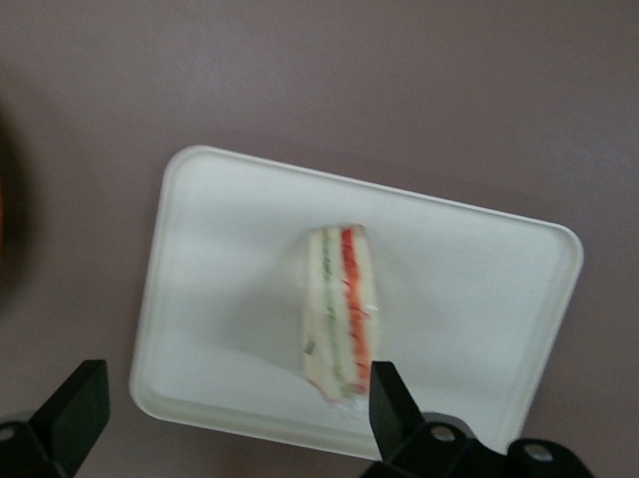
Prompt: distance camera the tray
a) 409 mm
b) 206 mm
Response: a)

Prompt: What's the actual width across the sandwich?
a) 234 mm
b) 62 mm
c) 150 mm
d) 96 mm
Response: b)

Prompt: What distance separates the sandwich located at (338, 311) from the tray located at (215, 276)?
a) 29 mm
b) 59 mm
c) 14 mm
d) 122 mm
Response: d)

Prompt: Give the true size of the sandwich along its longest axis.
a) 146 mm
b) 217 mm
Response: a)

